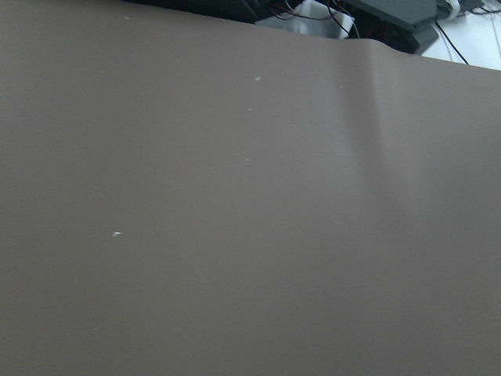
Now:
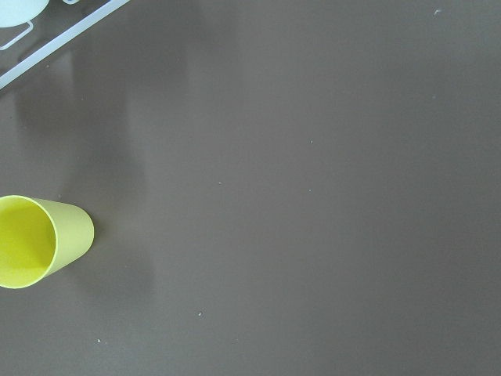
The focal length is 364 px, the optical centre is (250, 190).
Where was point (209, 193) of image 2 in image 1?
out of view
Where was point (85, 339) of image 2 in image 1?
out of view
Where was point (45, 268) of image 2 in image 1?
out of view
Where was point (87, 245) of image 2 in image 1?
out of view
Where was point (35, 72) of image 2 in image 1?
out of view
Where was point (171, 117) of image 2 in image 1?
out of view
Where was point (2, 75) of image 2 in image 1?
out of view
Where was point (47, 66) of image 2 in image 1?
out of view
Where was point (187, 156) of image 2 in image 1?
out of view
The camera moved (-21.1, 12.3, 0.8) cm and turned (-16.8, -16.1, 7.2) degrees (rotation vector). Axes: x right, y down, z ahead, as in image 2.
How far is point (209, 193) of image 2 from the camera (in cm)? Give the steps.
In image 1: out of view, so can't triangulate
Depth by eye ~ 36.8 cm
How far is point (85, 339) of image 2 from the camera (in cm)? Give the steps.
In image 1: out of view, so can't triangulate
Depth by eye ~ 37.5 cm
